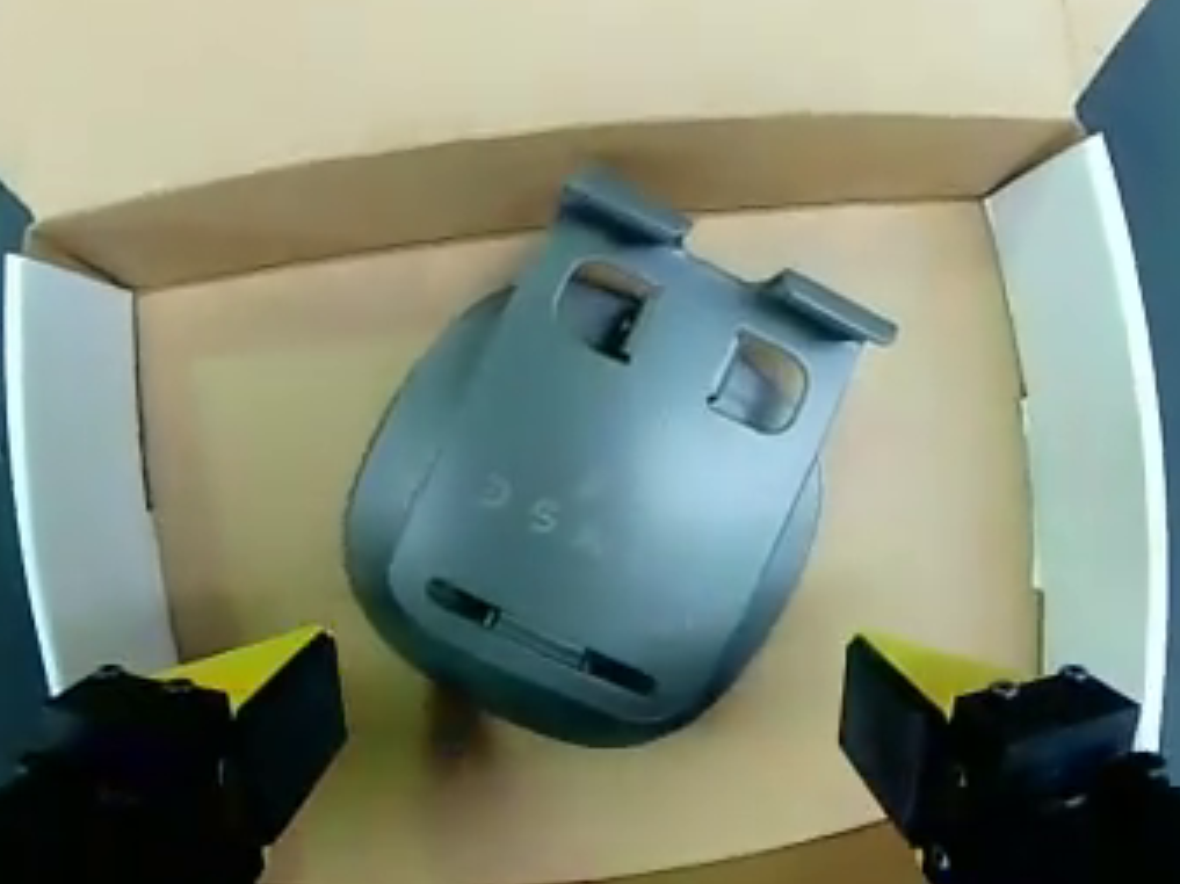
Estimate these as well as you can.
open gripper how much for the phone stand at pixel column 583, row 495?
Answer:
Best guess: 7.9 cm.
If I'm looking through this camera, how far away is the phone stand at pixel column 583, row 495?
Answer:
Its depth is about 11.5 cm.
